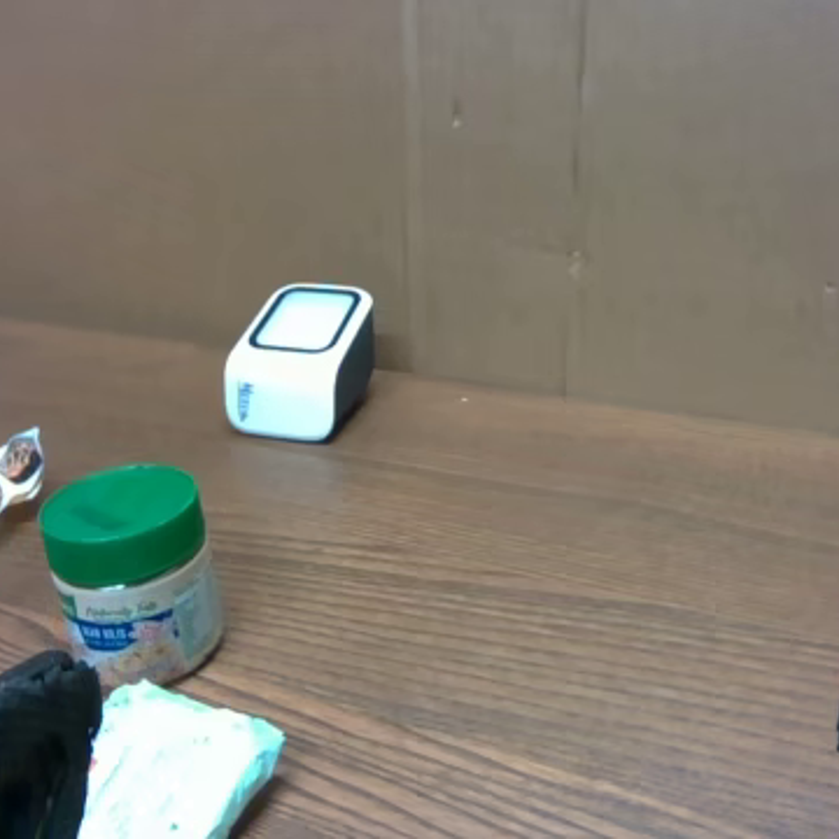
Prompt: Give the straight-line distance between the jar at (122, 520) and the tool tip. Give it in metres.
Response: From the end effector fingertips to the jar at (122, 520) it is 0.273 metres.

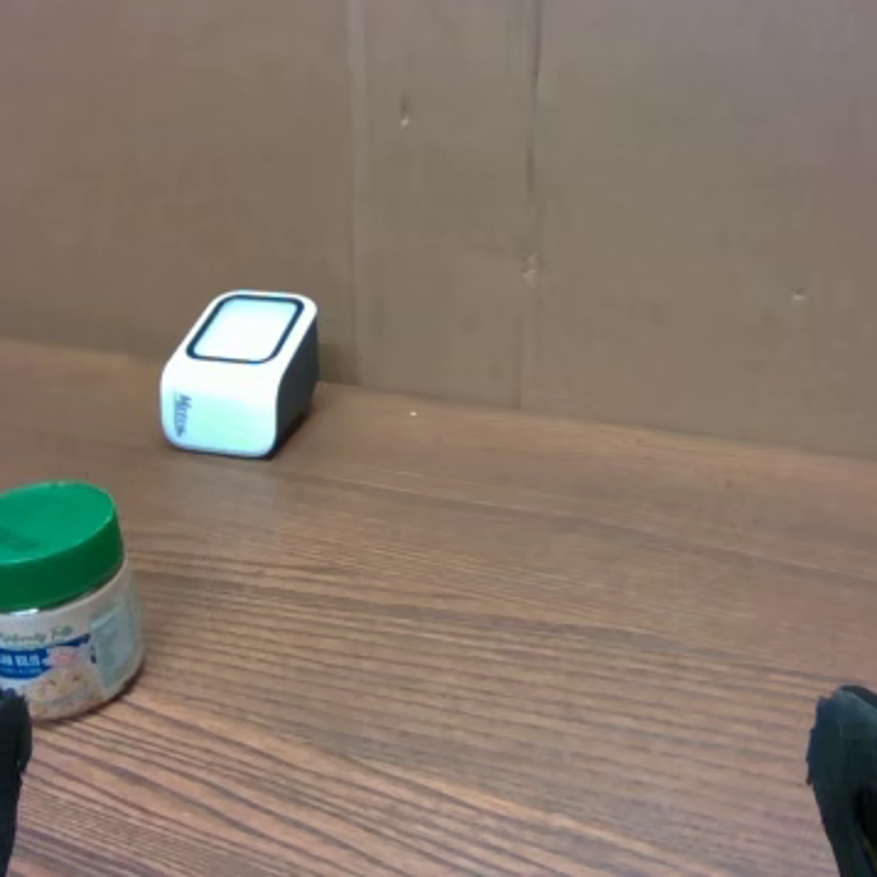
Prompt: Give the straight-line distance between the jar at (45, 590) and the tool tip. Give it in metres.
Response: From the end effector fingertips to the jar at (45, 590) it is 0.266 metres.

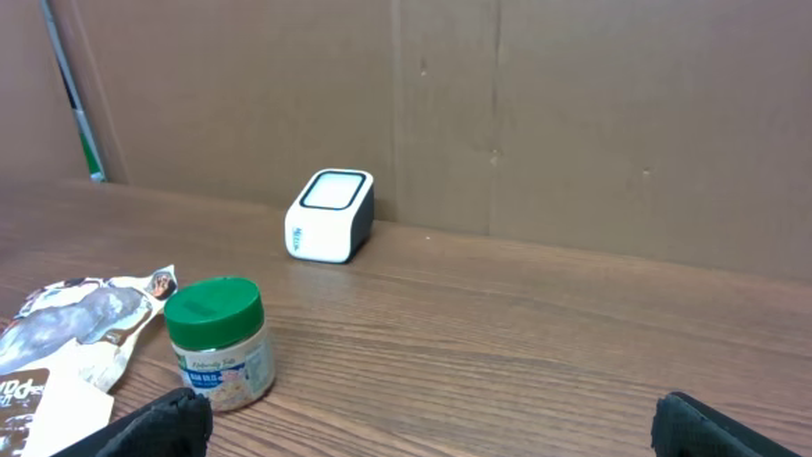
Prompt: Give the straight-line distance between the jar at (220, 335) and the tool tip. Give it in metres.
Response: From the end effector fingertips to the jar at (220, 335) it is 0.265 metres.

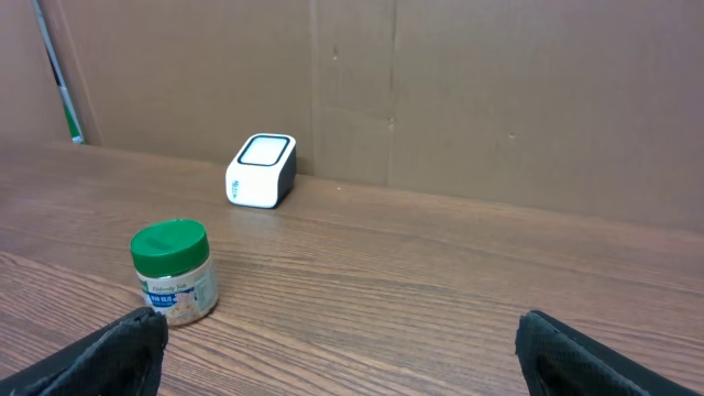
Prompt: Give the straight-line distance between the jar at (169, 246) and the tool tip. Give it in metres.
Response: From the end effector fingertips to the jar at (169, 246) it is 0.274 metres.

